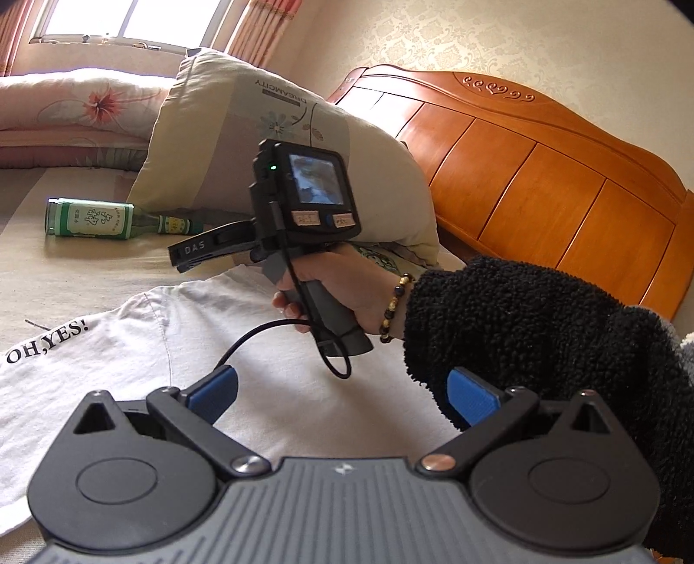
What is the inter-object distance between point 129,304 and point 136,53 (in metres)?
2.258

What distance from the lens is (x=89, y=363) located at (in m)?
0.201

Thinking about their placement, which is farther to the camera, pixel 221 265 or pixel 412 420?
pixel 221 265

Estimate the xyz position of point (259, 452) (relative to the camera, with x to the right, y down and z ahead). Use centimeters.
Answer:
(-6.2, 11.7, 21.2)

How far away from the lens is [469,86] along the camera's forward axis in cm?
102.3

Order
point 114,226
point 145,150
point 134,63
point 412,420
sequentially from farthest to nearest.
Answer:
1. point 134,63
2. point 145,150
3. point 114,226
4. point 412,420

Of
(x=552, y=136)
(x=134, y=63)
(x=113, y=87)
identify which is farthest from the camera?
(x=134, y=63)

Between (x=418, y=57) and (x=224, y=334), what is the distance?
1628mm

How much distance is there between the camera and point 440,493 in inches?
2.05

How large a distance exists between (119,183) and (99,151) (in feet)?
0.396

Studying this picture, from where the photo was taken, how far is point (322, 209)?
0.256 meters

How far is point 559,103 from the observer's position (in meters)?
0.782

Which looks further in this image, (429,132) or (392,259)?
(429,132)

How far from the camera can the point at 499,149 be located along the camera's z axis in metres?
0.907

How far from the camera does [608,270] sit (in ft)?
2.117

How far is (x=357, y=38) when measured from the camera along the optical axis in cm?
155.6

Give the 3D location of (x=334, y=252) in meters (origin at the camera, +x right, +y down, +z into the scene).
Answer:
(-0.008, -0.033, 0.261)

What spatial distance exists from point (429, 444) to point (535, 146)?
985 millimetres

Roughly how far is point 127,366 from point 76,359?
49 millimetres

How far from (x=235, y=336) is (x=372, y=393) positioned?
0.147 metres

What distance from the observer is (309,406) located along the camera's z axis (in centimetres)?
27.0

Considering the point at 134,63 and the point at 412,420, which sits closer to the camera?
the point at 412,420

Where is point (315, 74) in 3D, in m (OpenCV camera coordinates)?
(-0.196, -1.511, 1.858)
